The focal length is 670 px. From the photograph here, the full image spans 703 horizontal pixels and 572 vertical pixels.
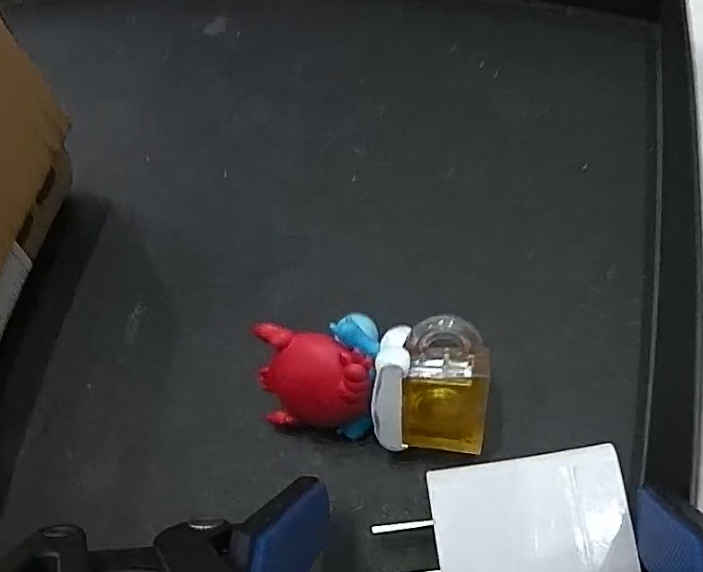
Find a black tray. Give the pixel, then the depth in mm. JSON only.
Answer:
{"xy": [371, 114], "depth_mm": 233}

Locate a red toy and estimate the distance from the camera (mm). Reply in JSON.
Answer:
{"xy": [312, 380], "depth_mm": 161}

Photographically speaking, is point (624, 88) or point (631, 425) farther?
point (624, 88)

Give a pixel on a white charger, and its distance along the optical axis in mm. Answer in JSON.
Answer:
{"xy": [533, 542], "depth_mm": 139}

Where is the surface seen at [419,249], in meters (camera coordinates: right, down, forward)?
(0.020, -0.011, 0.201)

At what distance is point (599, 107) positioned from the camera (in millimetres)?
223

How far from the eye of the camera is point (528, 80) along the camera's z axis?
233 mm

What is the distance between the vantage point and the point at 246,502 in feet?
0.56

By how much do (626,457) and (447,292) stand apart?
0.07m

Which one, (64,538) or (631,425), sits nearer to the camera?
(64,538)

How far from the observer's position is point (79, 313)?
20.8 cm

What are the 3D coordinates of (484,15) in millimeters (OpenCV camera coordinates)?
(50, -111, 255)

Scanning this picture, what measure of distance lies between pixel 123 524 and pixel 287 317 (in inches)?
2.99

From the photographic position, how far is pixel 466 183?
21.2 cm

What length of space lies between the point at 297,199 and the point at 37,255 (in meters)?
0.10

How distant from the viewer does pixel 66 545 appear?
0.09 meters

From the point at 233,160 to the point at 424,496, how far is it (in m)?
0.13

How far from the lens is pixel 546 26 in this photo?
0.815ft

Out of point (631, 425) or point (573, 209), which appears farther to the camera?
point (573, 209)

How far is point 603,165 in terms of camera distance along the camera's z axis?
210mm
